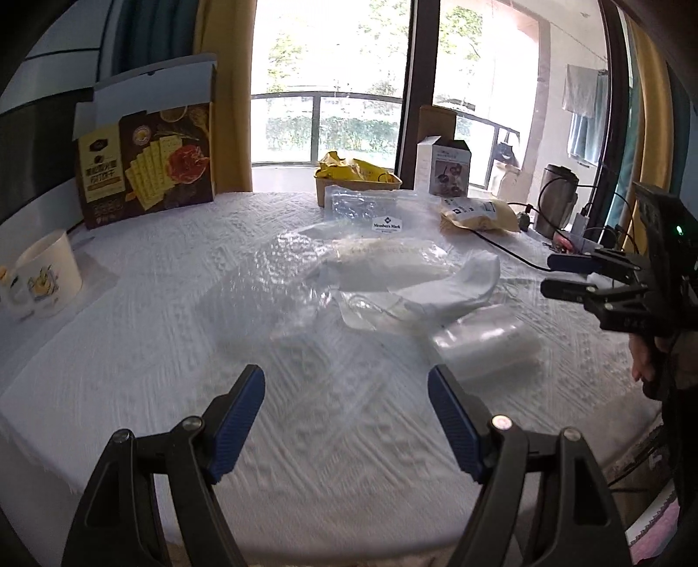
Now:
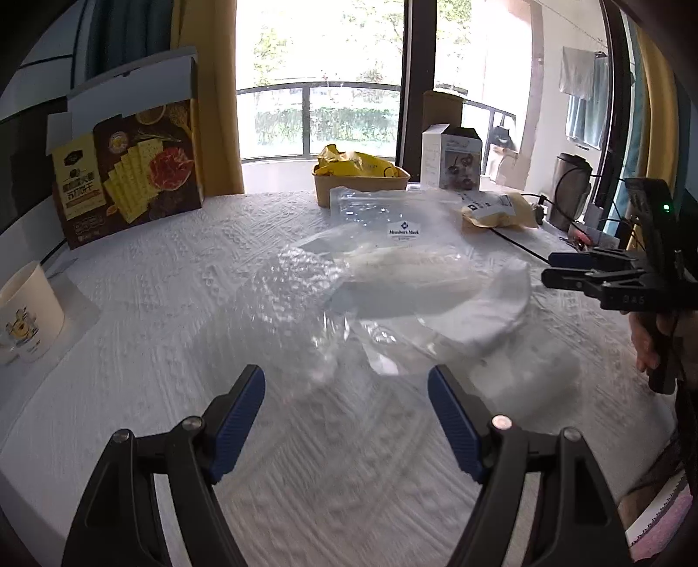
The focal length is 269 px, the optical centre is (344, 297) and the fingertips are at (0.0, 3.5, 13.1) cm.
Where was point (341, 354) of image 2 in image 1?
[321, 314]
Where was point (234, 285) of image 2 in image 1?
[238, 261]
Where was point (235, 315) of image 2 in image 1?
[238, 279]
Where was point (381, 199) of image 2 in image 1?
[369, 197]
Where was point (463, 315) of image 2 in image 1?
[430, 291]
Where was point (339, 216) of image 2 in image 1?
[332, 210]
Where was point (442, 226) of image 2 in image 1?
[425, 225]
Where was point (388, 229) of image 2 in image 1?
[373, 222]
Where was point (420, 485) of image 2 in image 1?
[378, 420]
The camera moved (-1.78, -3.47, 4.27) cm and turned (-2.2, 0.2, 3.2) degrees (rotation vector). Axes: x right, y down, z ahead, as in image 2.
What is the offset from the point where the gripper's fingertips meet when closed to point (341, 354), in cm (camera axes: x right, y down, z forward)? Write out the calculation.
Match in image 1: (321, 314)
Lens distortion: small
With the camera's turn undone = (321, 314) rotated by (2.2, -0.2, -3.2) degrees = (321, 305)
Shift in y = 305 - 354 = -49 px
Pixels from centre = 305 - 297 = 8 px
Depth = (focal length * move down - pixels from centre * move ahead) / shift = (269 * (-3.47) - 8 * 4.27) / (-49) = (-933.43 - 34.16) / (-49) = -967.59 / (-49) = 19.7 cm
Right of the camera = (x - centre x) * depth / focal length = (341 - 344) * 19.7 / 269 = -0.2 cm
Down from the camera = (y - centre y) * depth / focal length = (354 - 297) * 19.7 / 269 = 4.2 cm
From the fingertips = (right, down, depth) - fingertips = (-0.2, 4.2, 19.7) - (0.0, 3.5, 13.1) = (-0.2, 0.7, 6.6) cm
If I closed now, would that point be between the fingertips? no
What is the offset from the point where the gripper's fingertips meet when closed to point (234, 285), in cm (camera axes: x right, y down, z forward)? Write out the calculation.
Match in image 1: (238, 261)
Lens distortion: small
With the camera's turn undone = (238, 261) rotated by (2.2, -0.2, -3.2) degrees = (234, 256)
Shift in y = 256 - 285 = -29 px
Pixels from centre = 256 - 297 = -41 px
Depth = (focal length * move down - pixels from centre * move ahead) / shift = (269 * (-3.47) - (-41) * 4.27) / (-29) = (-933.43 - (-175.07)) / (-29) = -758.36 / (-29) = 26.2 cm
Right of the camera ≈ -11.4 cm
Down from the camera ≈ -1.3 cm
From the fingertips = (right, down, depth) - fingertips = (-11.4, -1.3, 26.2) - (0.0, 3.5, 13.1) = (-11.4, -4.8, 13.1) cm
If I closed now, would that point be between the fingertips? no
